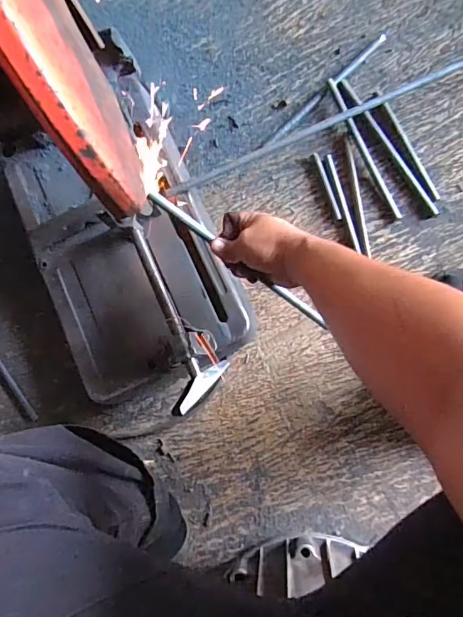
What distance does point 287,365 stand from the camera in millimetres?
661

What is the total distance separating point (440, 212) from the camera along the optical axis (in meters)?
0.655

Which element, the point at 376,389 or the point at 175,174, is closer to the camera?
the point at 376,389

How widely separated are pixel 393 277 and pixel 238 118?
0.499 metres

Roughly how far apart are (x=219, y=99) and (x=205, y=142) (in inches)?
2.95

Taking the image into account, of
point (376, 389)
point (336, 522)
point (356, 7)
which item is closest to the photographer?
point (376, 389)

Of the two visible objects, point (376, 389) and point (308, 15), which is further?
point (308, 15)

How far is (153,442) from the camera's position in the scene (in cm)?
67.0

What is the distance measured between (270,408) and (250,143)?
0.417 m

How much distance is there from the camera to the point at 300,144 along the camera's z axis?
2.276 ft

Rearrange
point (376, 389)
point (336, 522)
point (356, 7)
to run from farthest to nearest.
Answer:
1. point (356, 7)
2. point (336, 522)
3. point (376, 389)

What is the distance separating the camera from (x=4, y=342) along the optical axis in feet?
2.355

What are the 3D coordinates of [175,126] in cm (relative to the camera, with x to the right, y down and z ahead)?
(-9.2, -29.6, 72.2)

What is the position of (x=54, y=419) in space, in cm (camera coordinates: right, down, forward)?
(-27.6, 17.3, 69.3)

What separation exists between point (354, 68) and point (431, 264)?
1.084 ft

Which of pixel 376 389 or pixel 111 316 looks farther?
pixel 111 316

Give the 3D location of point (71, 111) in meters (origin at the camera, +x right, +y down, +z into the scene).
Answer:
(-0.097, -0.119, 0.269)

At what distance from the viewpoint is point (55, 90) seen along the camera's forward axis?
0.260 metres

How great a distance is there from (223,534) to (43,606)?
39.0 cm

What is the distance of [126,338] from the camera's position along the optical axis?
627mm

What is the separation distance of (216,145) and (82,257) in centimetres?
27.8

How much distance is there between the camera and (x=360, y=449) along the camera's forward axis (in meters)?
0.629

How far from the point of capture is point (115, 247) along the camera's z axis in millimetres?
641
